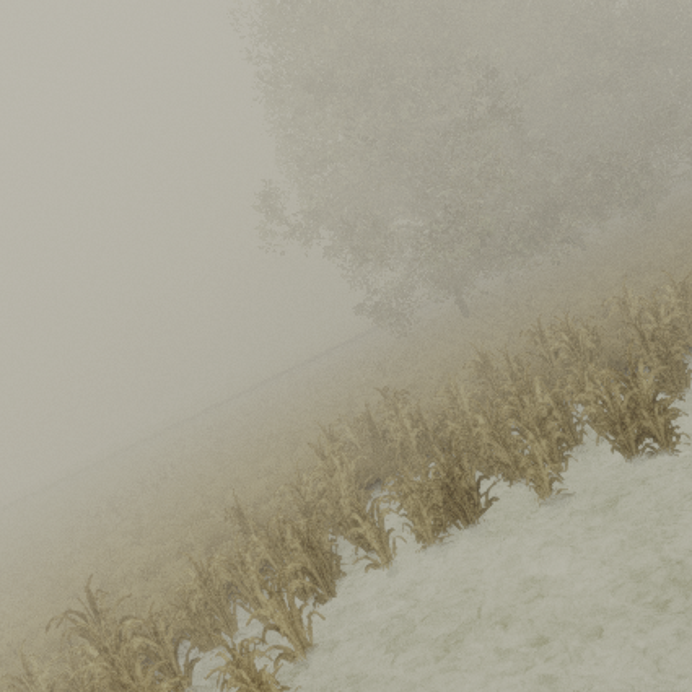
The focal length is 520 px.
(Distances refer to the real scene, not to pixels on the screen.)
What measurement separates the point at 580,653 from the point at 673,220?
2684 centimetres

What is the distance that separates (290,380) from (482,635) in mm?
31426

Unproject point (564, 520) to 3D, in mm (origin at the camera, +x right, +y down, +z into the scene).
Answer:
(3559, 2856, 8245)

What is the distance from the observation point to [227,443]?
24926mm

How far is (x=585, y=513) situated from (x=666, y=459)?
1531 mm

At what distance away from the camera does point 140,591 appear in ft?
37.9

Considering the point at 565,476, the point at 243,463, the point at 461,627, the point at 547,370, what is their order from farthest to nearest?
the point at 243,463 > the point at 547,370 > the point at 565,476 > the point at 461,627

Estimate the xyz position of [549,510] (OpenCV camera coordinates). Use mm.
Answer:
(3370, 2737, 8383)

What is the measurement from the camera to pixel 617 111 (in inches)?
1175

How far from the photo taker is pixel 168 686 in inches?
234

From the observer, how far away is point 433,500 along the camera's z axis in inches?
333

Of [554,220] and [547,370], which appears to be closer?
[547,370]

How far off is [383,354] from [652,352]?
1780 centimetres

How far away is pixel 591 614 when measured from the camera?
20.6 feet

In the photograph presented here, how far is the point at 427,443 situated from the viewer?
11.0 meters

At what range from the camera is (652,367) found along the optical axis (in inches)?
365

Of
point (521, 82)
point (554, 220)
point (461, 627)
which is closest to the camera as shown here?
point (461, 627)

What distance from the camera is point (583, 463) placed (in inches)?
371

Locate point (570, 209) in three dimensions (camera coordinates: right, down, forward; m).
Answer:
(11.81, -7.09, 27.20)

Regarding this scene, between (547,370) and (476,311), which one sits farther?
(476,311)

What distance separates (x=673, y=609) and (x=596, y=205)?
24380 mm

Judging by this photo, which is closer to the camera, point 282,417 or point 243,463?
point 243,463
